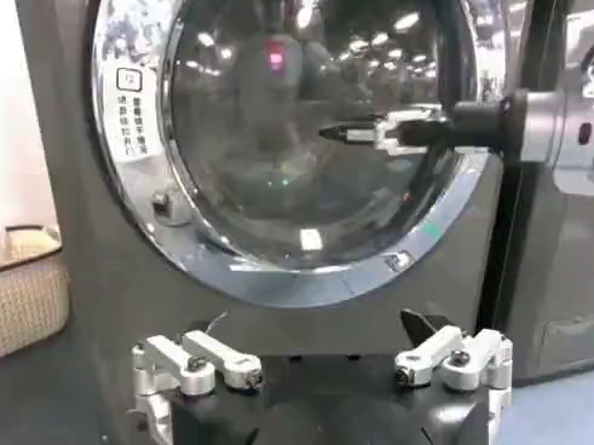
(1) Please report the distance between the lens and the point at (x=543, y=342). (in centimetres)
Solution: 80.7 cm
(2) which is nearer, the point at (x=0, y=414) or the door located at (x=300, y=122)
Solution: the door located at (x=300, y=122)
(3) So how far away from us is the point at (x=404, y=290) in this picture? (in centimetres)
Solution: 69.8 cm
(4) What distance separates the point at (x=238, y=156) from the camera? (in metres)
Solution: 0.532 m
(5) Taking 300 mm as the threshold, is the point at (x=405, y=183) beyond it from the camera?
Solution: yes
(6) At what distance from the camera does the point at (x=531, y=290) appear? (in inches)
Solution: 30.0 in
